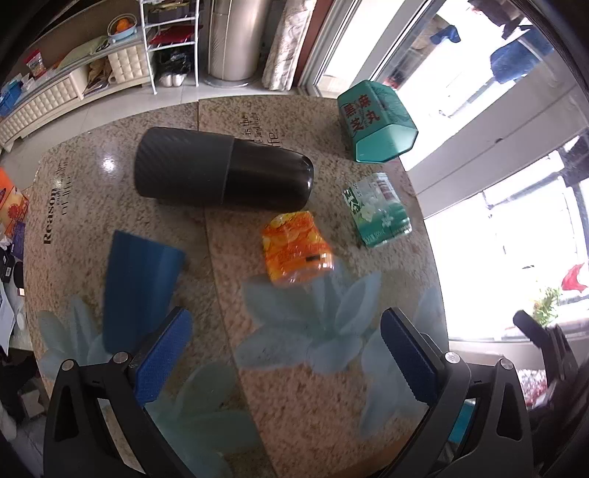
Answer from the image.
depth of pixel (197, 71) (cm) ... 109
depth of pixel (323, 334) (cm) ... 24
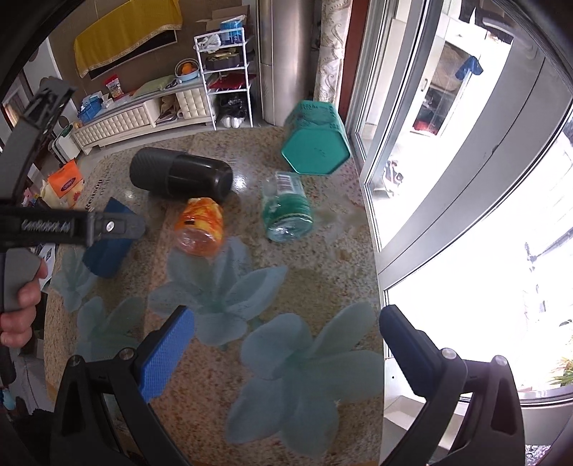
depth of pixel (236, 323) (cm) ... 25
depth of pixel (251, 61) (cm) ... 112
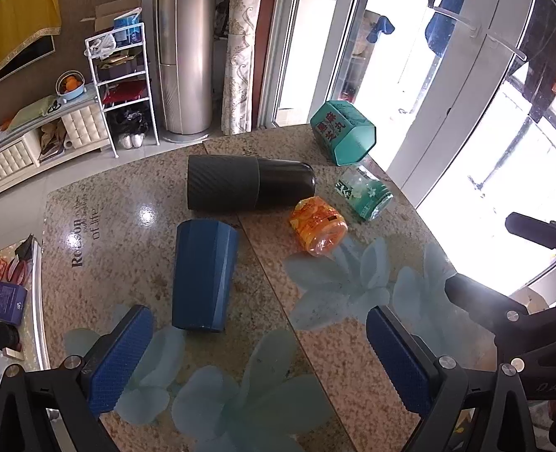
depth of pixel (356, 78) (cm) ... 164
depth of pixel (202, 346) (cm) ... 26
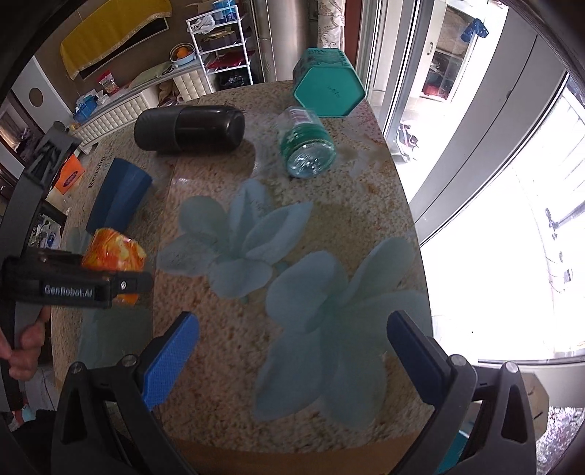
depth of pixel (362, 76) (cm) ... 113
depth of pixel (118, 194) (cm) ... 23
